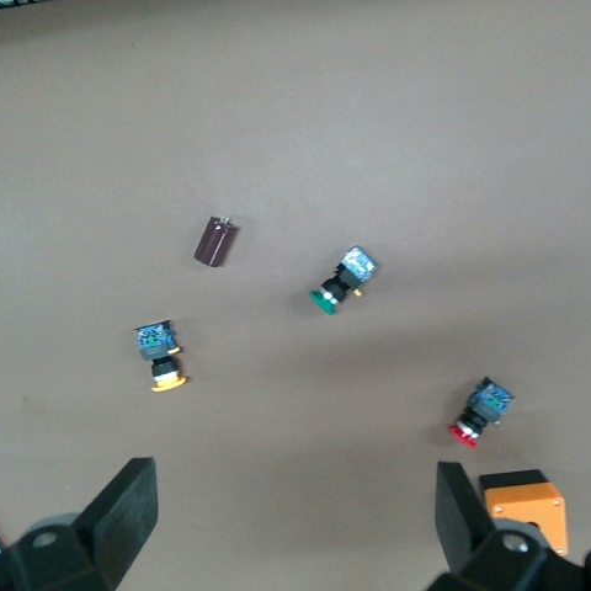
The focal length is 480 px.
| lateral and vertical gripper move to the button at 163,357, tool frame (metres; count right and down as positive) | -0.18, 0.06 |
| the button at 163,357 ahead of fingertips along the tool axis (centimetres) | 39 |
